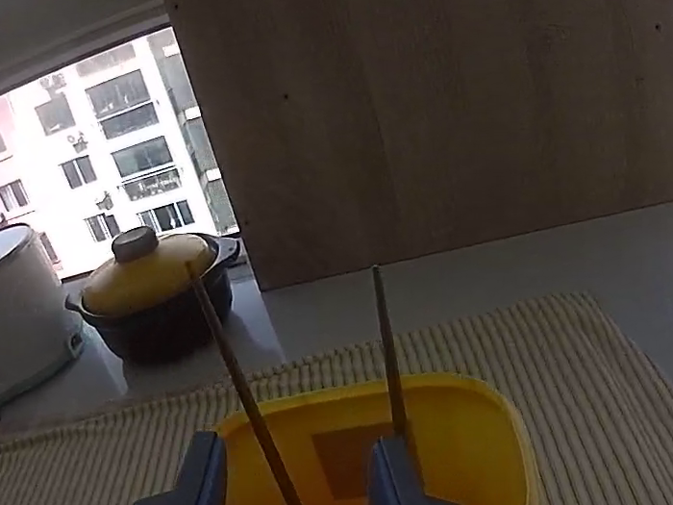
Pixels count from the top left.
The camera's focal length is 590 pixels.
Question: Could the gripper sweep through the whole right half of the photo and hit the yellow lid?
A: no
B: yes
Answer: A

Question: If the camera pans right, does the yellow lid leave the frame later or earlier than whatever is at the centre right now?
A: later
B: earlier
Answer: B

